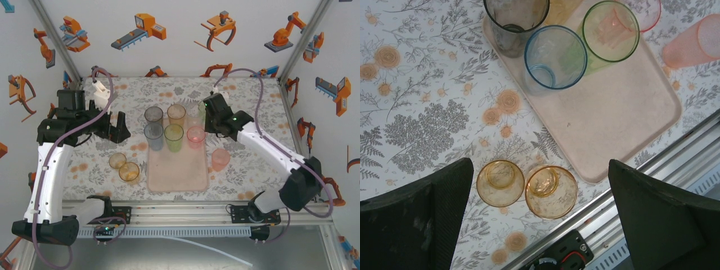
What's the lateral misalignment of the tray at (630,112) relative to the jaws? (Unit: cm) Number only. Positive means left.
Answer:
-18.5
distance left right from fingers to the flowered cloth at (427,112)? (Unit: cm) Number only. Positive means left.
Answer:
+20.0
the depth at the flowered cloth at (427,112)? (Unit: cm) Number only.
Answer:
39.0
